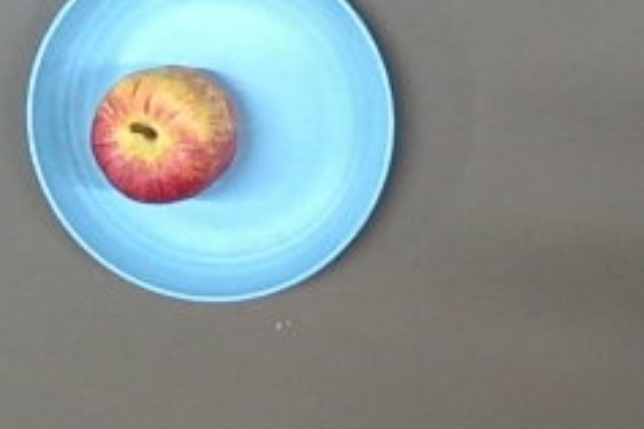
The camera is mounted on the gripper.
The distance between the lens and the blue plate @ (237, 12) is 57.8 cm.
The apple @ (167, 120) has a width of 7.1 cm.
